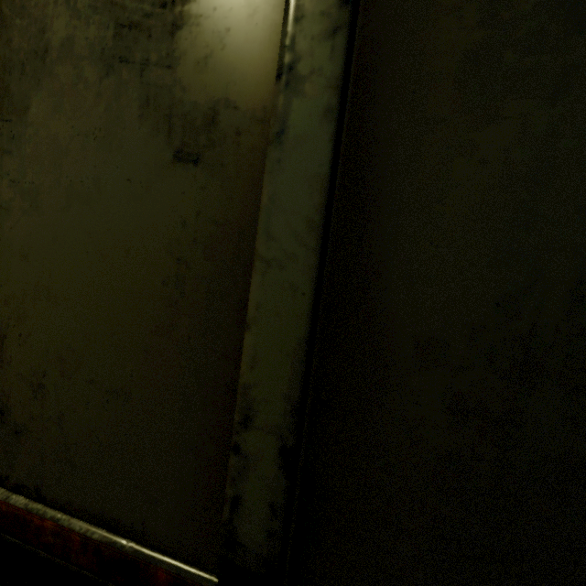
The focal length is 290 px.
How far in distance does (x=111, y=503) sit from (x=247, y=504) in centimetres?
46

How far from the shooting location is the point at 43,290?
847 mm

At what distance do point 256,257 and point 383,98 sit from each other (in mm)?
426

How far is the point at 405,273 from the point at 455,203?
0.17 meters

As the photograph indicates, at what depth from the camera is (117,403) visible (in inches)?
31.0

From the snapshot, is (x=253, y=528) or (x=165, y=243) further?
(x=165, y=243)

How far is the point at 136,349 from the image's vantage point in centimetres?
77

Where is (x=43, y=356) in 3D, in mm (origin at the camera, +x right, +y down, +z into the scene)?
(-723, 184, 849)

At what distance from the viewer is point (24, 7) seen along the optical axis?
0.85 m

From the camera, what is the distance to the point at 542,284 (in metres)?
0.55

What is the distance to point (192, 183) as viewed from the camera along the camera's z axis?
0.72m

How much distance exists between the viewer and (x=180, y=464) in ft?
2.43

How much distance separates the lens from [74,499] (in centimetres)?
83

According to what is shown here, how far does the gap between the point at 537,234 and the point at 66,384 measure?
1191 millimetres

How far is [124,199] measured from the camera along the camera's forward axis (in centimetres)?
77

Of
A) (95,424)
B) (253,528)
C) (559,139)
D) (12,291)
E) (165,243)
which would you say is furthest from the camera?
(12,291)

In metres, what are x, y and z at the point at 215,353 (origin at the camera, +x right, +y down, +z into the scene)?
(-0.19, 0.15, 0.71)

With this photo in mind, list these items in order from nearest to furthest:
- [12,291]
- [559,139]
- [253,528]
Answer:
[559,139] → [253,528] → [12,291]

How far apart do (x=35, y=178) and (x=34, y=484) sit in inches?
35.4

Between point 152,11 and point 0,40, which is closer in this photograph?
point 152,11

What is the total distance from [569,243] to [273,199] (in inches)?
21.9

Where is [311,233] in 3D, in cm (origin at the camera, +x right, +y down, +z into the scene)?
(4, -12, 57)
